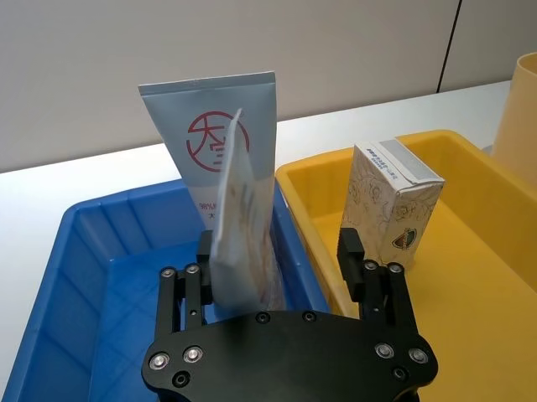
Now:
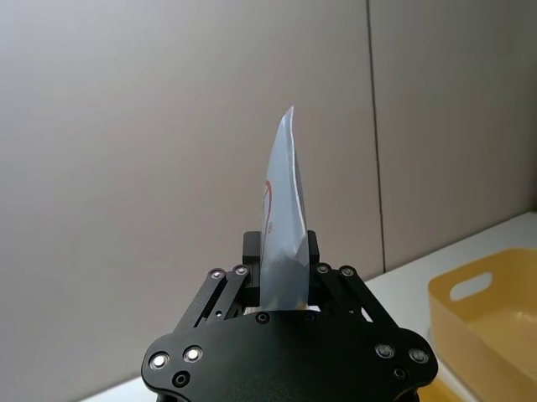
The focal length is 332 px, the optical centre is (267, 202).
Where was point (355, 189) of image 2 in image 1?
out of view
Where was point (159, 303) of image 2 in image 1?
[133, 43]
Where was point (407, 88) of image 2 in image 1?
out of view
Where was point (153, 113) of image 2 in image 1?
out of view
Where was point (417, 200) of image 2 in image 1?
out of view
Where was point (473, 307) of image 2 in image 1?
out of view
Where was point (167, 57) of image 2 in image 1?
out of view
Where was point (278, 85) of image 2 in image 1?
out of view
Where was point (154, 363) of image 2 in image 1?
on the gripper
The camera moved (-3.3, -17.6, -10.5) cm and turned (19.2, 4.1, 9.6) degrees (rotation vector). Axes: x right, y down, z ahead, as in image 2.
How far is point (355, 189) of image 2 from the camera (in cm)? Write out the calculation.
Match in image 1: out of view, so can't triangulate
Depth by eye ~ 59.6 cm
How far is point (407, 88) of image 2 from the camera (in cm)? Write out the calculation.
Match in image 1: out of view, so can't triangulate
Depth by eye ~ 55.2 cm
